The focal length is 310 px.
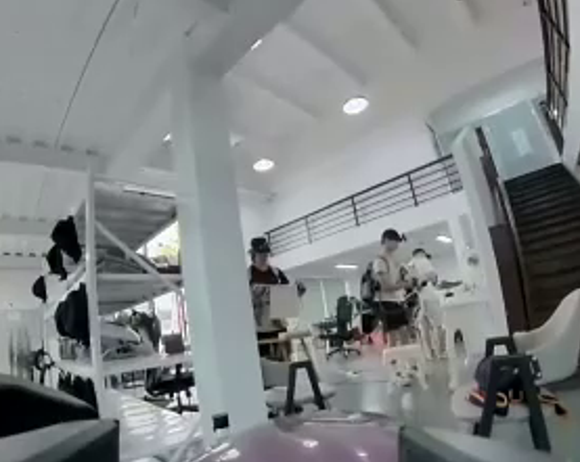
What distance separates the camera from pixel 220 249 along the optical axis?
144.1 centimetres

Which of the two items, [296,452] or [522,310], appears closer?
[296,452]

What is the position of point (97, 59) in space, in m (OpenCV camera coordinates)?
(-1.195, -1.144, 1.706)

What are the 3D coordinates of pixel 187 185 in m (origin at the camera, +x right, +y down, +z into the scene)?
(-0.504, -0.237, 1.510)

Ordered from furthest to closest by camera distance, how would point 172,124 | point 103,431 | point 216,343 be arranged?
point 172,124 → point 216,343 → point 103,431

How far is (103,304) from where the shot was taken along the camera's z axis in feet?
6.223

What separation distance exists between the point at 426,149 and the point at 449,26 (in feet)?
7.942

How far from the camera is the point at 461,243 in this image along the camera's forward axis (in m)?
5.512

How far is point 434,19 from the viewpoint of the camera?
5.087 metres

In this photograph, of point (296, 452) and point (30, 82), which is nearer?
point (296, 452)

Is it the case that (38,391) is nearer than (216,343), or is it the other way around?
(38,391)

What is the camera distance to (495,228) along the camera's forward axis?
229.0cm

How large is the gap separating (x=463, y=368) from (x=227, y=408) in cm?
253.2

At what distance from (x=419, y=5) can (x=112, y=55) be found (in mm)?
5296

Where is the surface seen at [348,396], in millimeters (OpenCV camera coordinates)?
(650, 1719, 3022)

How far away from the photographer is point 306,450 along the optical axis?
26.1 centimetres

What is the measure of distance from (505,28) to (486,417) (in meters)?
7.064

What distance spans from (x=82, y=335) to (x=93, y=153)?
2.139m

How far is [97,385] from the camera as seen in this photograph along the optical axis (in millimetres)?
1036

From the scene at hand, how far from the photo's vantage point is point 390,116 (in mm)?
6613

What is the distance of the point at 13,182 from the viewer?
261.8 cm

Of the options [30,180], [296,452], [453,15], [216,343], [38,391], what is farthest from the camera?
[453,15]

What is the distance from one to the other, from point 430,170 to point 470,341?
438.7cm
